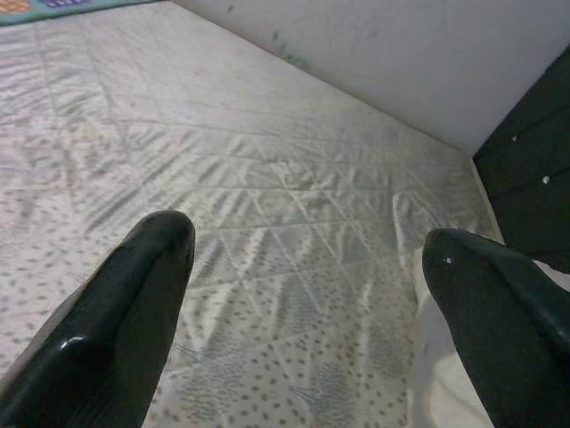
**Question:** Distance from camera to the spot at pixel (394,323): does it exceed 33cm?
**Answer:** Yes

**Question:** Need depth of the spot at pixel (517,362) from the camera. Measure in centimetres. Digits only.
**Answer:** 6.6

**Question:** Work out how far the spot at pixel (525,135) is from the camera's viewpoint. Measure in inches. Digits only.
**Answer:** 41.6

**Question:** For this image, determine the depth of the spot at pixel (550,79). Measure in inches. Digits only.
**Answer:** 42.2

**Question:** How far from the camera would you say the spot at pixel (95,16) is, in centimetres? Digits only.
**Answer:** 95.4

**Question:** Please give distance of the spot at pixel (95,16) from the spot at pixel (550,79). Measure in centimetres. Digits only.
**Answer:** 129.2

